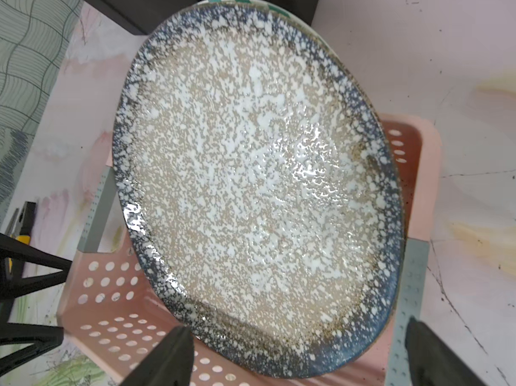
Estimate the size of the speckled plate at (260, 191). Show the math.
Actual size ≈ 26.0 cm
Opposite edges: (197, 4), (320, 374)
Size in the image = √((320 − 197)² + (374 − 4)²) = 390 px
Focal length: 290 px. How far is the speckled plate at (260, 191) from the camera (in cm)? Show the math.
Depth = focal length × actual size / size in the image = 290 × 26.0 / 390 = 19.3 cm
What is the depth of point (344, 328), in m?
0.20
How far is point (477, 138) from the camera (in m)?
0.23
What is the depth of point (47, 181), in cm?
48.9
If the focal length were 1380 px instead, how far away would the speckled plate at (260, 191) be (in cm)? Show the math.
Depth = focal length × actual size / size in the image = 1380 × 26.0 / 390 = 92.0 cm
